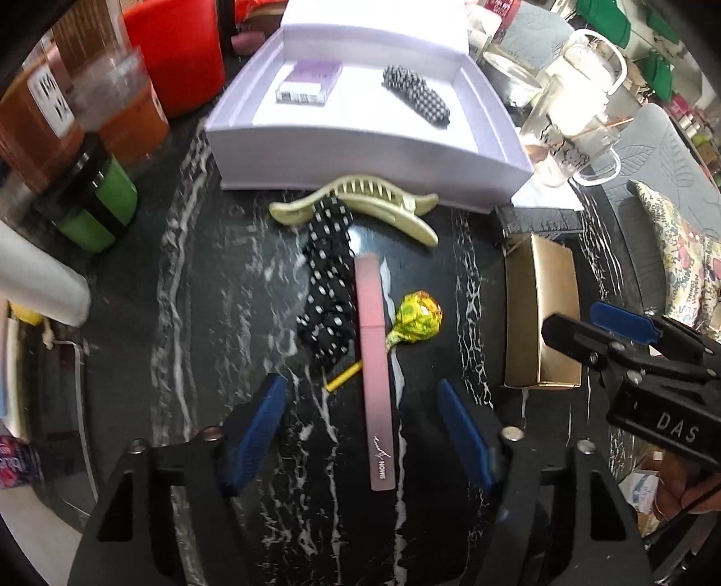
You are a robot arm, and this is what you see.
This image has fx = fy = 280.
A string stretched from the surface at column 237, row 295 to the surface at column 286, row 348 would measure 45 mm.
The depth of the surface at column 271, row 402 is 95 mm.
Depth-wise, of the surface at column 204, row 185 and the surface at column 153, row 368, the nearer is the surface at column 153, row 368.
The distance separating the surface at column 204, row 185 and the surface at column 294, row 519 is roughly 239 mm.
The depth of the surface at column 294, row 519 is 124 mm.
From where the picture was taken, the surface at column 426, row 272 is about 177 mm away.
The surface at column 237, row 295 appears at a camera distance of 157 mm.
